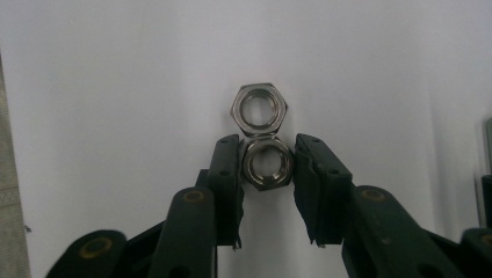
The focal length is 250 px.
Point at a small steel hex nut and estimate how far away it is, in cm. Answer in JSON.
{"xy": [265, 90], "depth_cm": 9.0}
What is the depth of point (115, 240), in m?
0.05
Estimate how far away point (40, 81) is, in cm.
11.0
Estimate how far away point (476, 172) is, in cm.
11.2
